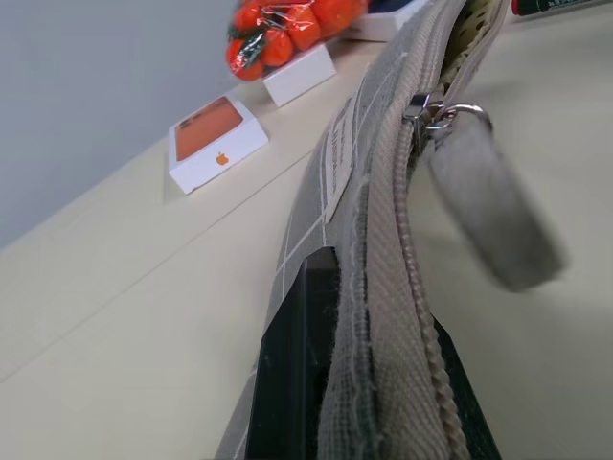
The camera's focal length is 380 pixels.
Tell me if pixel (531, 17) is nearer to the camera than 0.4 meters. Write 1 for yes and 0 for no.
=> 1
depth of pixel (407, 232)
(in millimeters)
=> 68 millimeters
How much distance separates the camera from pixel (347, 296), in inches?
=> 2.6 inches
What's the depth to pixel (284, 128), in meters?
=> 0.364 meters
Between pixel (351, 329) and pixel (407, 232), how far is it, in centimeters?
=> 2.0 centimeters
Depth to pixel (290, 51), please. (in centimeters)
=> 38.8 centimeters
